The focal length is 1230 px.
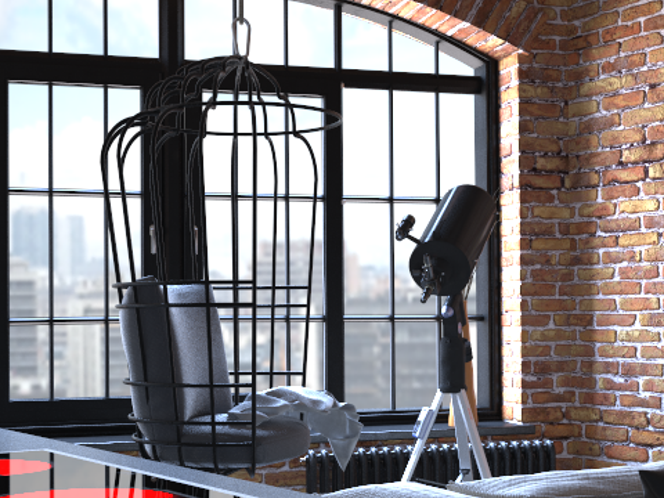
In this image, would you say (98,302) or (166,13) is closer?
(166,13)

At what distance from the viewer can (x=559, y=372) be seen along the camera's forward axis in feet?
17.2

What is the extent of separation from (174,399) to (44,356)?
39.5 metres

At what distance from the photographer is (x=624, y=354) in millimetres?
5018

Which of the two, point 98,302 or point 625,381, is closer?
point 625,381

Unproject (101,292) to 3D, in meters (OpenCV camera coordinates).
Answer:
(-7.83, 1.50, 42.03)

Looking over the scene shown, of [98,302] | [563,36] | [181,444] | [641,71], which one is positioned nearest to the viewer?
[181,444]

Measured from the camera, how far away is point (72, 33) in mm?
42297

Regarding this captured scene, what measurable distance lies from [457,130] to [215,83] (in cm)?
4020

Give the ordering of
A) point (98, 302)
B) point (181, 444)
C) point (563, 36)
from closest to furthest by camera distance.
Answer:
point (181, 444) → point (563, 36) → point (98, 302)

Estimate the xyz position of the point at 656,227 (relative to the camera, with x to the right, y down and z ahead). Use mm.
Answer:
(1306, -86, 4898)

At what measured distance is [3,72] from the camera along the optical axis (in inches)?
194

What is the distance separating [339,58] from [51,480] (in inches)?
170

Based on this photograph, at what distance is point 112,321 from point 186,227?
0.49 m

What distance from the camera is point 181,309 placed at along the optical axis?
350 centimetres

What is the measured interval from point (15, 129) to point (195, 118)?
3805 centimetres

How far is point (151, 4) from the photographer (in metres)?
42.8

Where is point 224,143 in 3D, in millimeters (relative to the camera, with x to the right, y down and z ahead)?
(-3714, -3666, 42965)

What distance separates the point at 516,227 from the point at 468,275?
1185mm

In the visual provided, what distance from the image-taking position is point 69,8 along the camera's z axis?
4232 centimetres

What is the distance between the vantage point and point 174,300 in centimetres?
345

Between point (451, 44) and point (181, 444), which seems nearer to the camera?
point (181, 444)

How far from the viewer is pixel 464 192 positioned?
4431 millimetres
